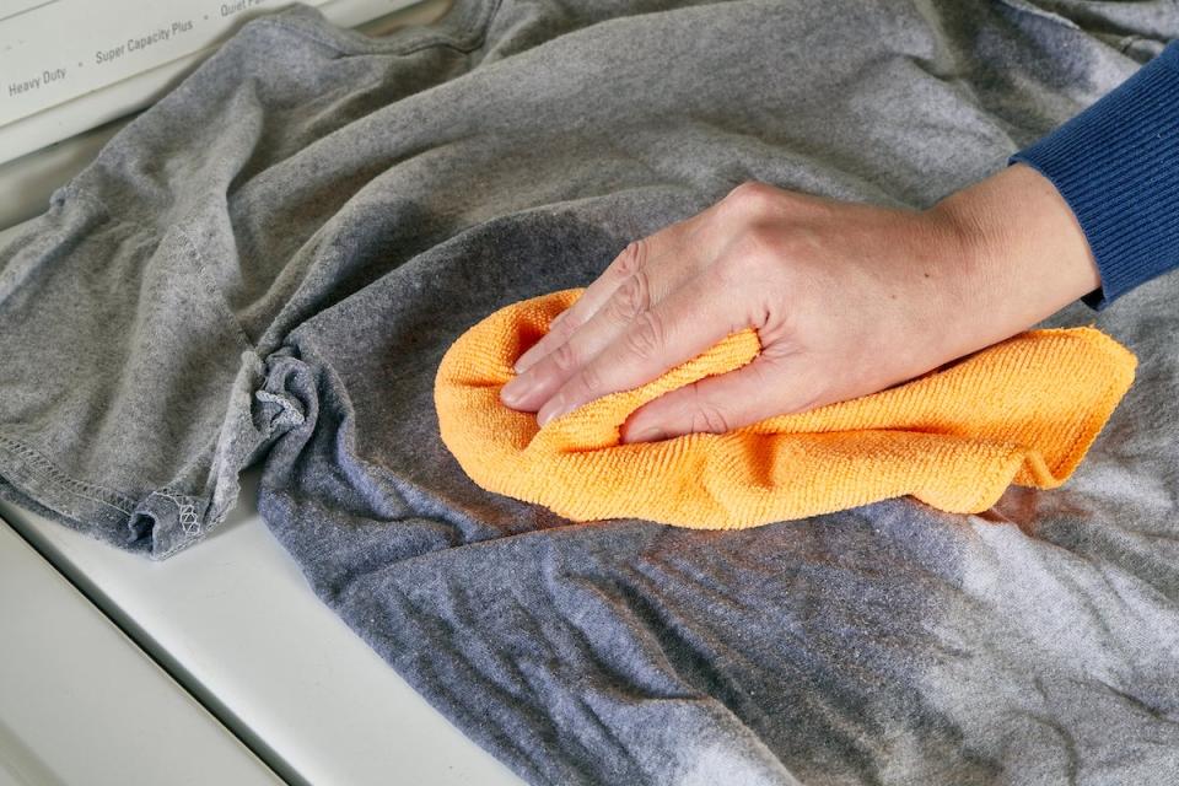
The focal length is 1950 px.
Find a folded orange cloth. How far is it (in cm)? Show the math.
Position in the image: (784, 452)
Endpoints: (445, 437), (1108, 418)
Apparent span = √((1108 − 445)² + (437 − 418)²) = 663 px
Physical span ≈ 25.0 cm
Distance = focal length × physical span / apparent span = 1950 × 25.0 / 663 = 73.5 cm
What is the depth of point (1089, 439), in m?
0.751
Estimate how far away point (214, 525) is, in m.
0.748
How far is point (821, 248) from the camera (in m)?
0.735
